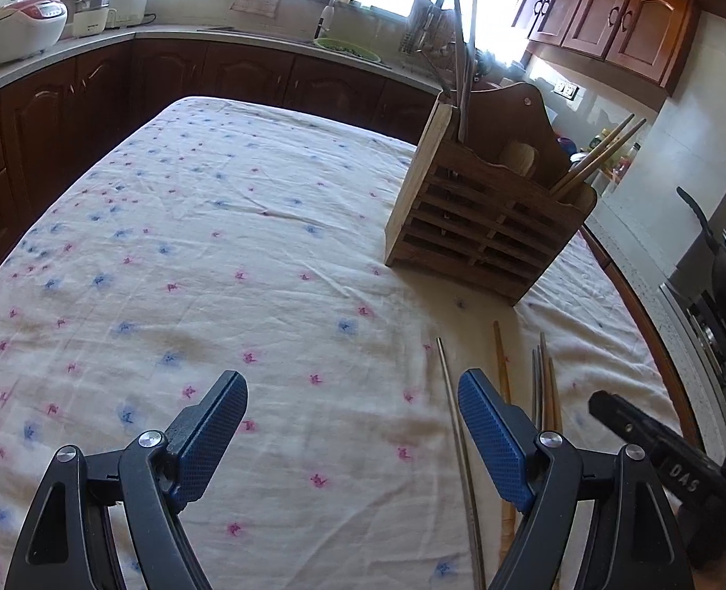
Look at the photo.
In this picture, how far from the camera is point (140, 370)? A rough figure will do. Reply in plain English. Point (140, 370) sits about 14cm away.
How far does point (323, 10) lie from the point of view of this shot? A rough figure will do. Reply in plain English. Approximately 109cm.
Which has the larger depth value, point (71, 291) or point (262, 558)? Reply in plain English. Point (71, 291).
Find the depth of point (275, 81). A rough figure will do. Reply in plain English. Depth: 101cm.
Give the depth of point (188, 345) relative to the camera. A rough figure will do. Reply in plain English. I'd say 16cm.
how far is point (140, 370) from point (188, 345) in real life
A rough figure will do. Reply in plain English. Estimated: 3cm.
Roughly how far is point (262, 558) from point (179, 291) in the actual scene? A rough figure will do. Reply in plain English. About 16cm apart.
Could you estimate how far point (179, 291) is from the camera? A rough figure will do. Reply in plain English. 18cm.
